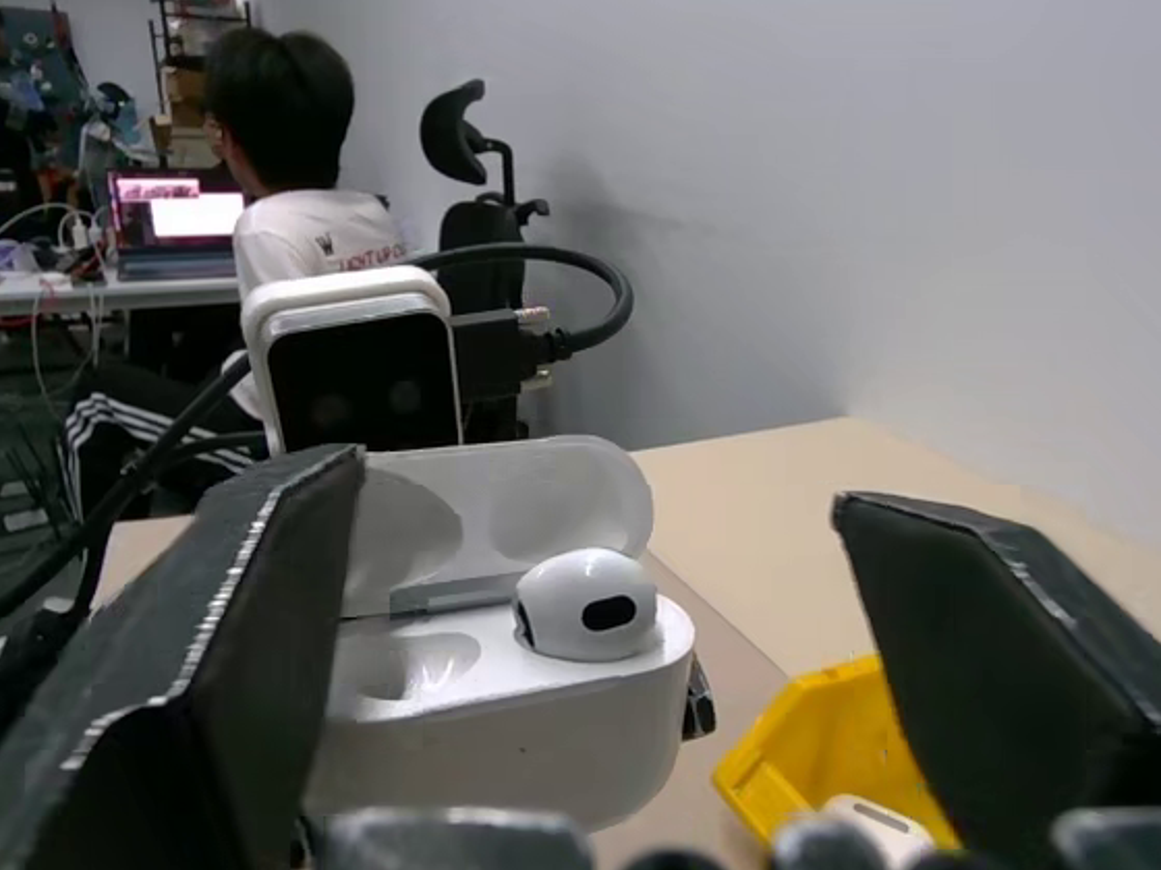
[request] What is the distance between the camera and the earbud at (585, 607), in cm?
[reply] 11.1
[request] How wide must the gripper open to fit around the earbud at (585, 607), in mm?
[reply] 20
